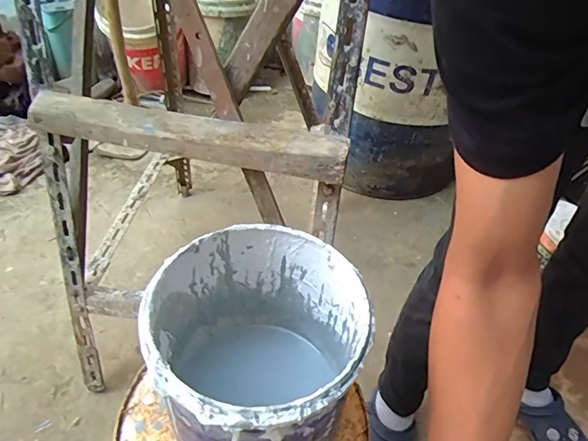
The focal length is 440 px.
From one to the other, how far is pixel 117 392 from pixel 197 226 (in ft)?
1.770

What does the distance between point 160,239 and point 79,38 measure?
0.696 metres

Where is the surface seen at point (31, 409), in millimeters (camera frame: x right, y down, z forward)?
(-548, 395, 906)

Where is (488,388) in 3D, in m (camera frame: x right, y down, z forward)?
(0.145, 0.126, 0.326)

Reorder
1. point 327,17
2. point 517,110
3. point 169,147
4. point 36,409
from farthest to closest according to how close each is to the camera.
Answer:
1. point 327,17
2. point 36,409
3. point 169,147
4. point 517,110

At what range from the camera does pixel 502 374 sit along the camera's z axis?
32.7 cm

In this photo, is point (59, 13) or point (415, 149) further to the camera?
point (59, 13)

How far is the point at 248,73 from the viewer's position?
1.967 ft

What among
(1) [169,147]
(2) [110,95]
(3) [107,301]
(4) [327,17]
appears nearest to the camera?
(1) [169,147]

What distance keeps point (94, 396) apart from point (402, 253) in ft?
2.960

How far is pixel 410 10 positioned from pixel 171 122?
0.801 m

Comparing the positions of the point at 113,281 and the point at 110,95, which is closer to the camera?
the point at 113,281

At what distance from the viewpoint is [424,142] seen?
1367 mm

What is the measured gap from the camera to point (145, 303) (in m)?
0.337

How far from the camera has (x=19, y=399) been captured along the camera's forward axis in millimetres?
915

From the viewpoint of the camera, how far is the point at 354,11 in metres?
0.533

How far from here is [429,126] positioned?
1.326 m

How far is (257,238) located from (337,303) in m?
0.100

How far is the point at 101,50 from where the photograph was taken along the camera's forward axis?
1.920 m

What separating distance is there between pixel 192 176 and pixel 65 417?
0.830 metres

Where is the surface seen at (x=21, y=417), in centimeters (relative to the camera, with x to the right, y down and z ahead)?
(-56.1, 40.6, 89.2)

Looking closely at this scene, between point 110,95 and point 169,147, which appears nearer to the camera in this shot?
point 169,147

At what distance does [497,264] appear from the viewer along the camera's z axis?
1.039ft
